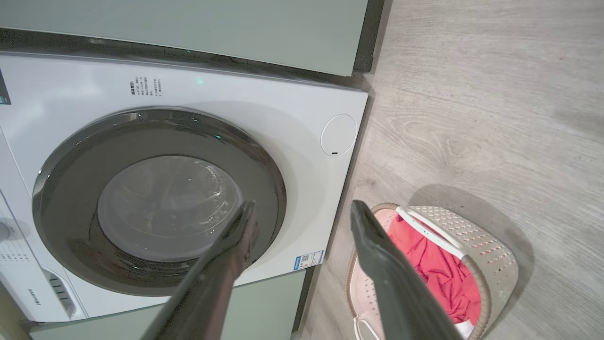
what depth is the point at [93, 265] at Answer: 485 mm
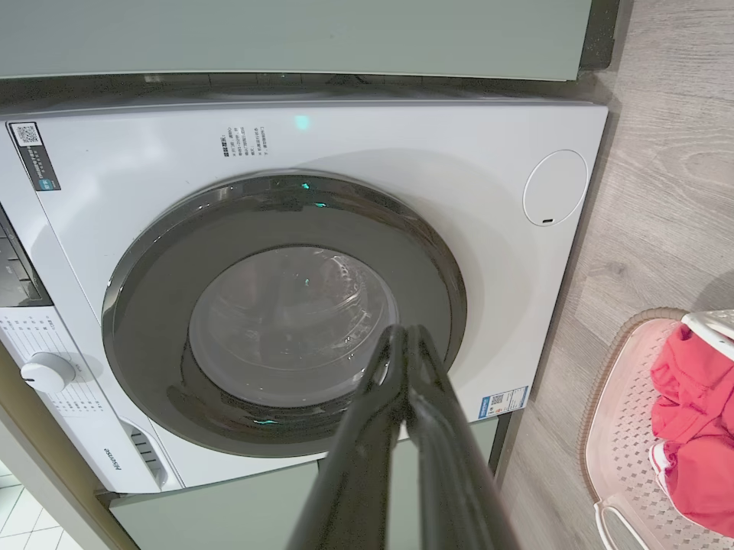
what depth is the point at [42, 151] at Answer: 409 mm
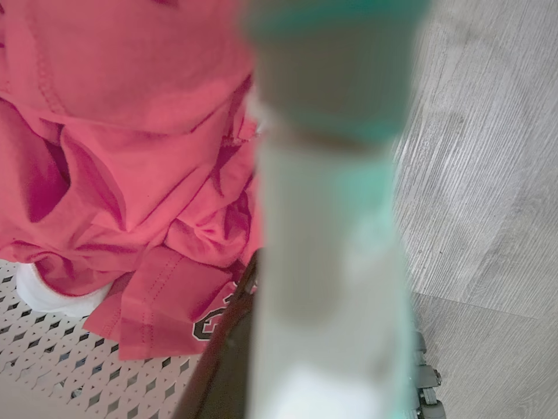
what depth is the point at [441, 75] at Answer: 320 mm
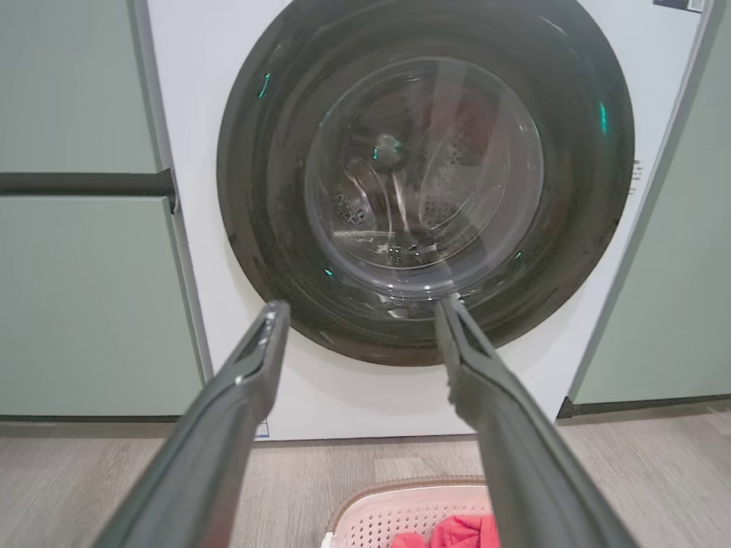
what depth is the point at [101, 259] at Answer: 496 mm
